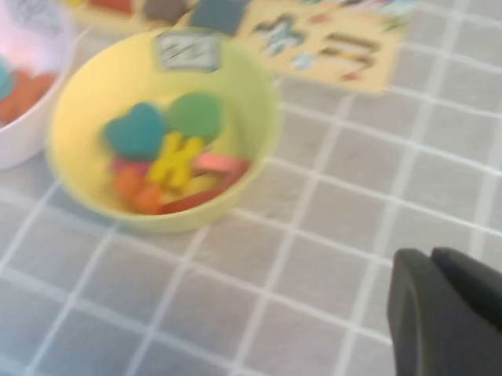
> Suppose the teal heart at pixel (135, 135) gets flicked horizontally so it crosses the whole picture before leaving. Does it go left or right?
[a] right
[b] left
a
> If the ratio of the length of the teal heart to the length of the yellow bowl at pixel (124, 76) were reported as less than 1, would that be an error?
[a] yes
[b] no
b
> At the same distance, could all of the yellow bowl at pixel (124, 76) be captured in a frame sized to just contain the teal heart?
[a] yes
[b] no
b
